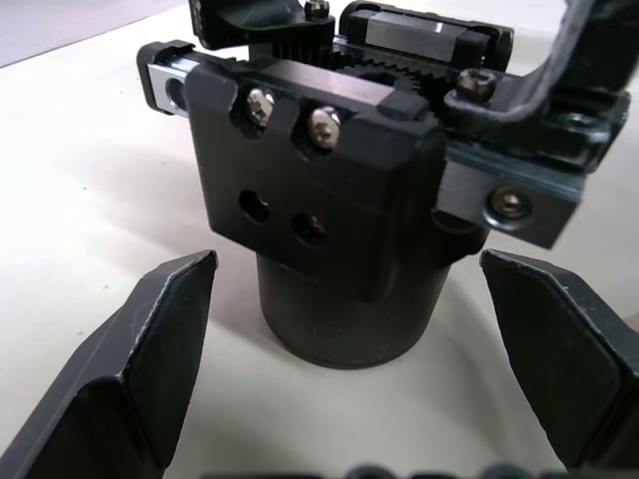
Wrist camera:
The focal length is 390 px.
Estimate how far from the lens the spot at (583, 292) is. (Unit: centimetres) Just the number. 6.8
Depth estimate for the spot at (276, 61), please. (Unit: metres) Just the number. 0.063
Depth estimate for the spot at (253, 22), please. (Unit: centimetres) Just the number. 7.1
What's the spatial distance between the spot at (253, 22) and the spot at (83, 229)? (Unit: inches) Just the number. 3.6
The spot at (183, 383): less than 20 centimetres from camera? yes
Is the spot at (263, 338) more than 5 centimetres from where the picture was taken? yes
